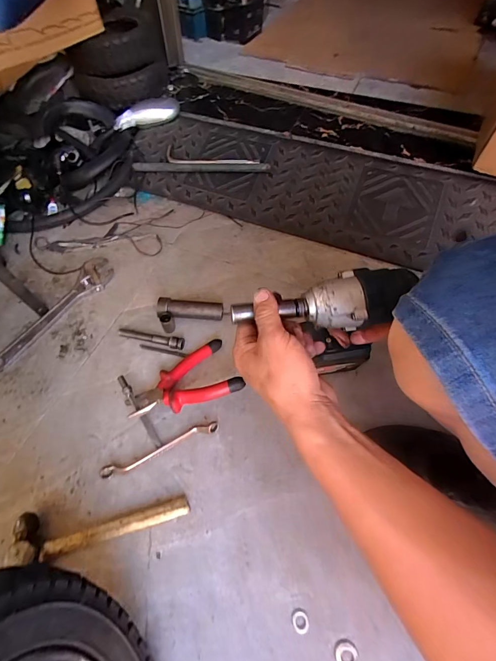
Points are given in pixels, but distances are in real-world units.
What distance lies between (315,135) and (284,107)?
0.549ft

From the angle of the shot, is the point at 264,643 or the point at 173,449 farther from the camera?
the point at 173,449

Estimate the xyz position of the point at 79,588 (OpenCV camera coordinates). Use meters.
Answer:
(-0.165, 0.242, 0.367)

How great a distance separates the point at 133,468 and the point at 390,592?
0.412 m

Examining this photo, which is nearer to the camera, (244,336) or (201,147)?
(244,336)

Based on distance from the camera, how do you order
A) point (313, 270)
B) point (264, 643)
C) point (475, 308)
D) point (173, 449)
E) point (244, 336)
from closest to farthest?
point (475, 308)
point (244, 336)
point (264, 643)
point (173, 449)
point (313, 270)

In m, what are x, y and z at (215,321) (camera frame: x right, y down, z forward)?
(-0.065, -0.027, 0.670)

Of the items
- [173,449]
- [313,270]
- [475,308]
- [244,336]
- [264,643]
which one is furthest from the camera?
[313,270]

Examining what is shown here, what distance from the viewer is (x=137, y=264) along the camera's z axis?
74.6 cm

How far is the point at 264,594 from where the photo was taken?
0.492 metres

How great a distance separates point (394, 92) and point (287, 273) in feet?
2.269

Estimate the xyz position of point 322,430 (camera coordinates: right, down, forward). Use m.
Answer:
(0.058, 0.075, 0.298)

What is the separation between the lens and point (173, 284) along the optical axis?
719 mm

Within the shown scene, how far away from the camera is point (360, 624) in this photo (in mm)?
483

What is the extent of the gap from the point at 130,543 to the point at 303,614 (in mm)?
238

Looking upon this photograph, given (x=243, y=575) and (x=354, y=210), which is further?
(x=354, y=210)

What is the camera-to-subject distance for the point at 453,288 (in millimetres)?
200

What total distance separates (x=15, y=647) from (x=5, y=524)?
0.918 feet

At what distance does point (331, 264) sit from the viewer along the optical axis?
743 millimetres

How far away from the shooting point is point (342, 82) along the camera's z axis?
3.199 feet

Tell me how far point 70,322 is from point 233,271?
343 mm

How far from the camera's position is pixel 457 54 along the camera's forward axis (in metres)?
1.154

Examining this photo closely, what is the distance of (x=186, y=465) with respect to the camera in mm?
563
